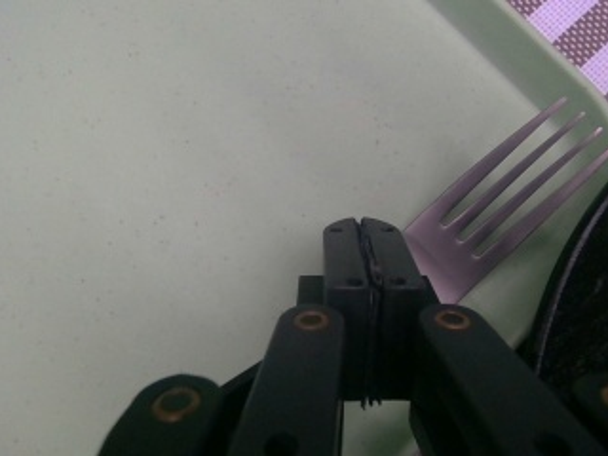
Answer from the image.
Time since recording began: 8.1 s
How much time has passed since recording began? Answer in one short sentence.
8.1 seconds have passed since recording began.
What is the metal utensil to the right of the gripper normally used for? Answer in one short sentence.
It is used for picking up and eating food.
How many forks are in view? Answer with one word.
One
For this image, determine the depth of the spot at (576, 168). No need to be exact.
I'd estimate 115 mm.
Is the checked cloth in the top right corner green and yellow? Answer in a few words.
No, it's purple and white.
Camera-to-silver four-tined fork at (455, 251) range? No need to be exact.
114 mm.
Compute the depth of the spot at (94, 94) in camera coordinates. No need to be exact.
The camera is 123 mm from the spot at (94, 94).
